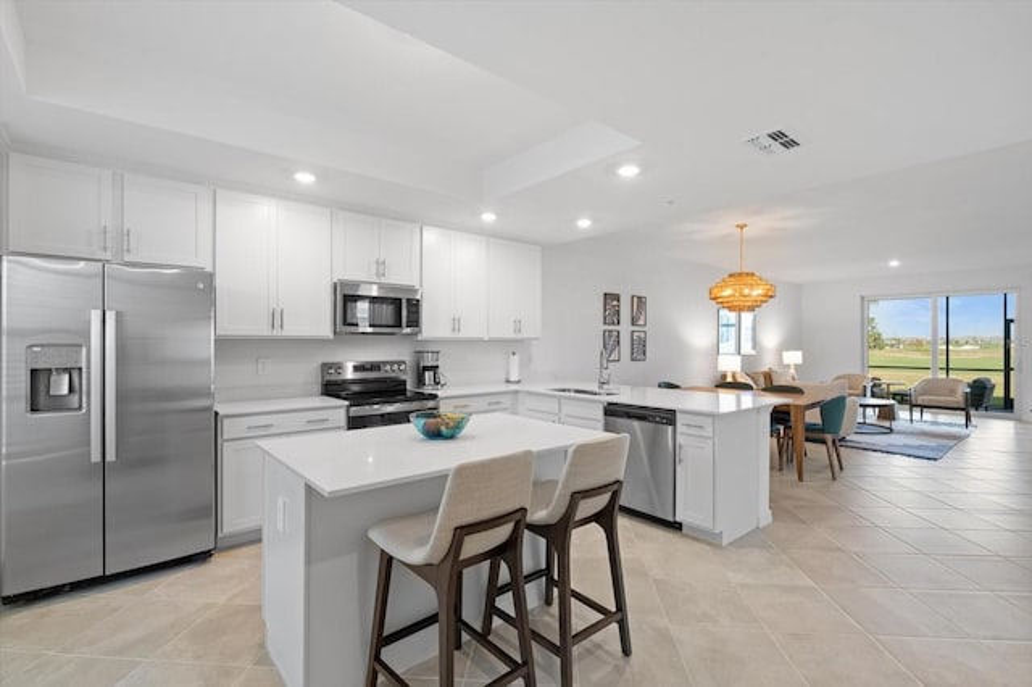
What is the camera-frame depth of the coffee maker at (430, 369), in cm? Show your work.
Opposite edges: (429, 349), (429, 389)
Actual size across the view ≈ 36.5 cm
Size in the image = 389 − 349 = 40 px
Focal length ≈ 500 px
Distance = focal length × actual size ÷ size in the image = 500 × 36.5 ÷ 40 = 456.2 cm
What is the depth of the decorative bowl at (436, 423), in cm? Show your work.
Opposite edges: (410, 418), (468, 422)
Actual size across the view ≈ 26.3 cm
Size in the image = √((468 − 410)² + (422 − 418)²) = 58 px
Distance = focal length × actual size ÷ size in the image = 500 × 26.3 ÷ 58 = 226.7 cm
